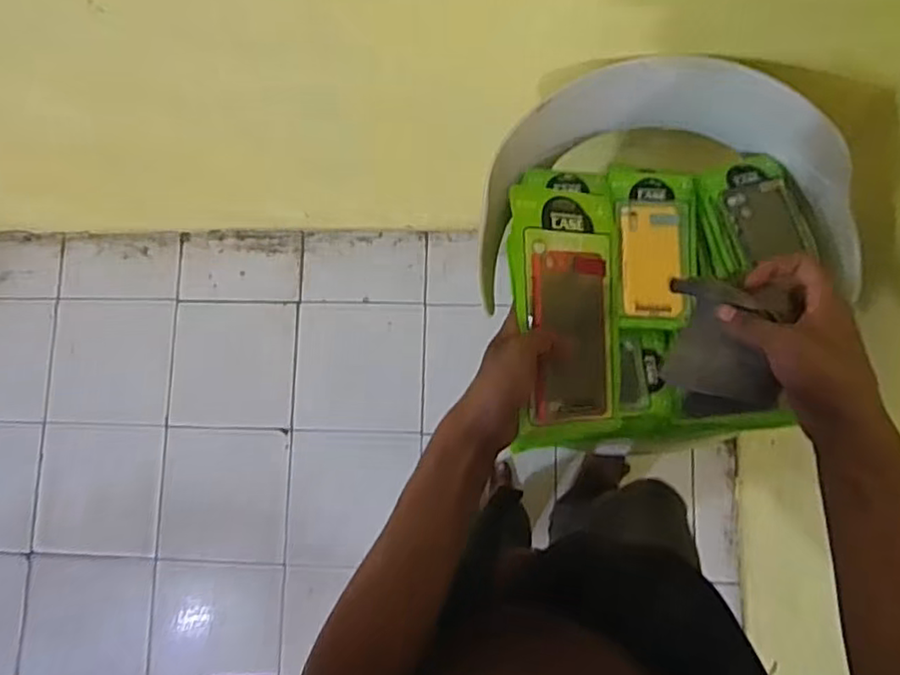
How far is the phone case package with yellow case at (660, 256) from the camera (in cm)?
85.8
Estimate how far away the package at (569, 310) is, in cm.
57.1
